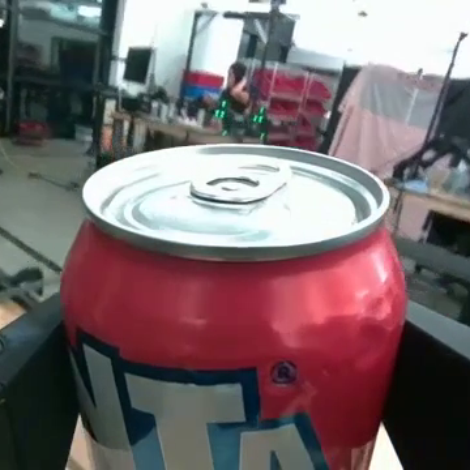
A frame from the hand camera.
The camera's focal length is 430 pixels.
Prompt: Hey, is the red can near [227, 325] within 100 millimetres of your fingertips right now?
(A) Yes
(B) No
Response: (A)

